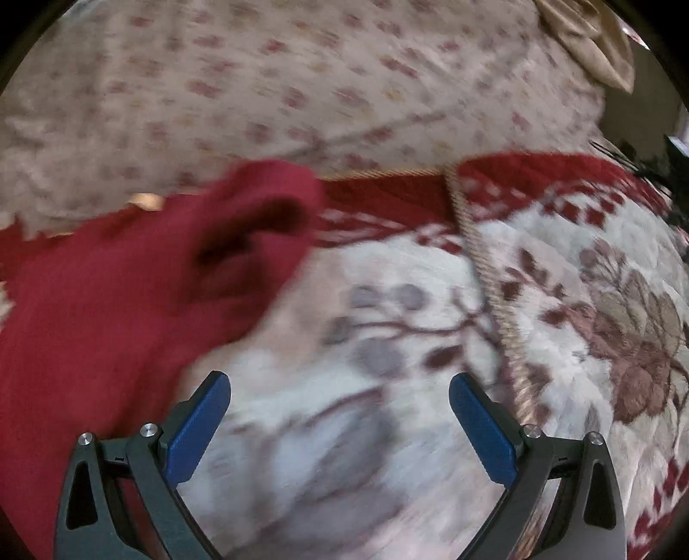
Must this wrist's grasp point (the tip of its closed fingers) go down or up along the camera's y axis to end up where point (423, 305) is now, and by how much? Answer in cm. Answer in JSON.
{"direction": "up", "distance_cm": 3.0}

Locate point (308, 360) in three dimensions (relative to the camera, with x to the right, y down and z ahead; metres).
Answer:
(-0.018, 0.036, 0.147)

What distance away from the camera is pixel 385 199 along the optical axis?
27.8 cm

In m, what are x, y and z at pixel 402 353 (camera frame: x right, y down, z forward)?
(0.037, 0.033, 0.150)

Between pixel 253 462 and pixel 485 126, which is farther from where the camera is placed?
pixel 485 126

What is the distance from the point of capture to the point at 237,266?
15.8 cm

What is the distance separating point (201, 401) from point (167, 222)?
148 mm

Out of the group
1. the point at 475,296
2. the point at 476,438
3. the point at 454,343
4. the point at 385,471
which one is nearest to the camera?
the point at 476,438

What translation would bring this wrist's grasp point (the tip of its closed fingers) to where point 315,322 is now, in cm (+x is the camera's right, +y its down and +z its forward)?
(-1.7, -2.0, 3.7)

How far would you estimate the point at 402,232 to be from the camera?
238 mm

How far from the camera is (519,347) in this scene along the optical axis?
14.2 cm

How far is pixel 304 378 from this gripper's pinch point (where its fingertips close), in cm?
2.5

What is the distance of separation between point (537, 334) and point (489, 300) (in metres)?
0.046

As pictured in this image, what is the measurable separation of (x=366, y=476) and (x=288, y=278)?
4.34 inches

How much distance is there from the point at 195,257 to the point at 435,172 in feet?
0.954

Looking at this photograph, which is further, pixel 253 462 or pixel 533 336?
pixel 533 336

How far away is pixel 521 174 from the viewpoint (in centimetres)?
23.4

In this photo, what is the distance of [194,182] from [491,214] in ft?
1.174

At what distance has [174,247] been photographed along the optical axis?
0.151 meters

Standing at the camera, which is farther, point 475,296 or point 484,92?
point 484,92

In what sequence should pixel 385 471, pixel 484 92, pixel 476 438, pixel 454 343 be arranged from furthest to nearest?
1. pixel 484 92
2. pixel 454 343
3. pixel 385 471
4. pixel 476 438

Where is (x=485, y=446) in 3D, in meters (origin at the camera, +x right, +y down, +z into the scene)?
(0.050, 0.052, 0.071)

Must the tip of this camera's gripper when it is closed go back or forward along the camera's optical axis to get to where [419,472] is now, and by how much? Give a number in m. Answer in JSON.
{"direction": "back", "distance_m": 0.023}

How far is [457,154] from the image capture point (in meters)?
0.288

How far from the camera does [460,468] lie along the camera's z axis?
0.106 m

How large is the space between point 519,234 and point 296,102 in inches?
11.36

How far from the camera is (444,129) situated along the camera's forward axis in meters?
0.271
